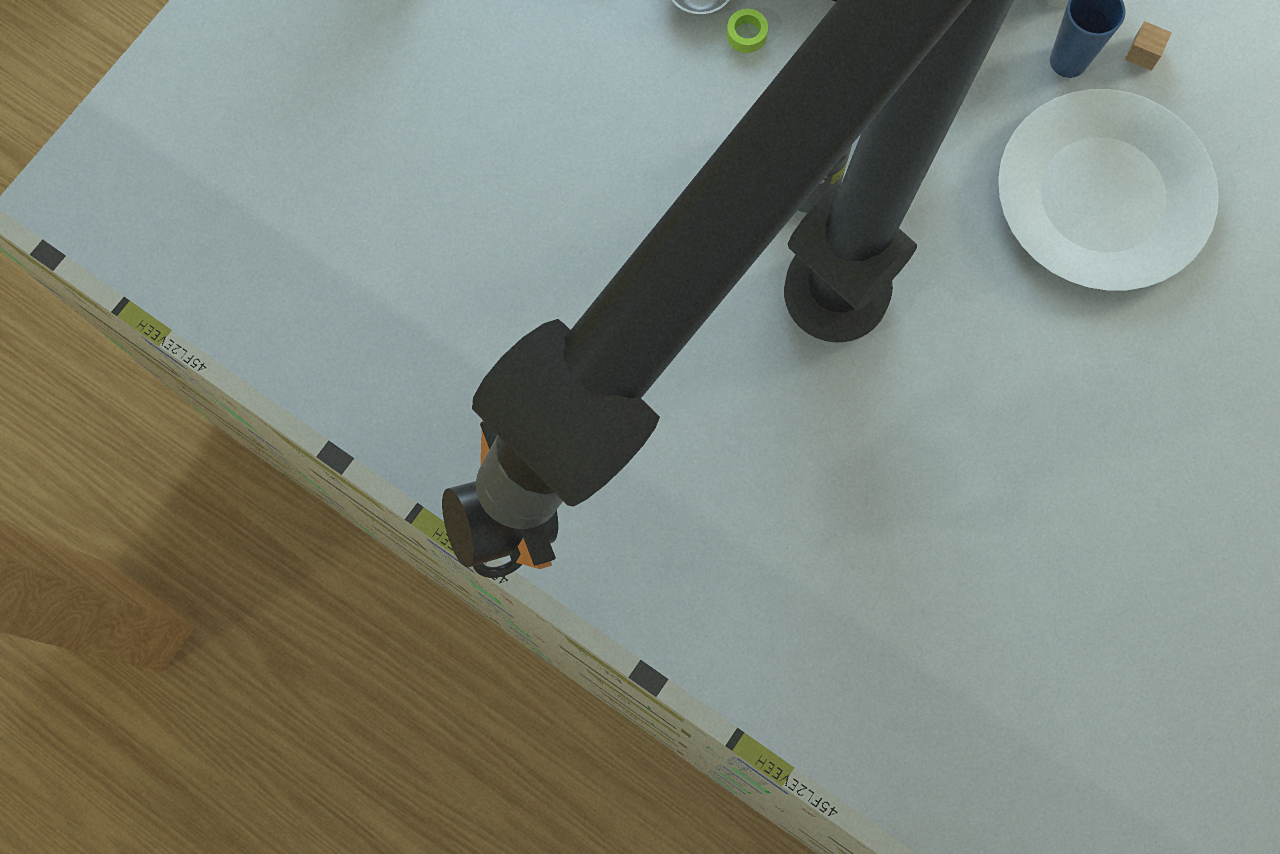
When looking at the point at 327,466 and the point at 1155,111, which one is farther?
the point at 1155,111

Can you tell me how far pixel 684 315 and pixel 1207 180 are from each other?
3.091 ft

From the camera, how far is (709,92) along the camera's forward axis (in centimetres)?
170.7

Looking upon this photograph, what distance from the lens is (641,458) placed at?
5.228 feet

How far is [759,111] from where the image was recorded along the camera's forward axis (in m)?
0.955

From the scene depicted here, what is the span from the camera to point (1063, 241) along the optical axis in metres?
1.643

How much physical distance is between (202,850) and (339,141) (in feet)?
4.380

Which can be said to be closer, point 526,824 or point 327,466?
point 327,466

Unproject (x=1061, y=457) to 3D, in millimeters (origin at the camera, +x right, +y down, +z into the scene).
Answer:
(473, 34, 1585)

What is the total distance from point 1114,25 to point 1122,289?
0.303 m

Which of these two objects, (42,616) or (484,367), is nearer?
(484,367)

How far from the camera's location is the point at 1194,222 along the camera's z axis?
1.636m

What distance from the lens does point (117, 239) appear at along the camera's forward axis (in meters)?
1.673

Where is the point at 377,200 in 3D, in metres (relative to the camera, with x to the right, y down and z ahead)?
(-0.312, -0.269, 1.679)

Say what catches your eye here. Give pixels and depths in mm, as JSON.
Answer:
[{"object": "plate", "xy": [1108, 189], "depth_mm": 1661}, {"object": "cup", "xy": [1080, 43], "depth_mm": 1615}]

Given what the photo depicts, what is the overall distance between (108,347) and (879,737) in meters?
1.751

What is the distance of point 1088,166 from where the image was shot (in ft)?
5.474

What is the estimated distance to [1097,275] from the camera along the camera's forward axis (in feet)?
5.319
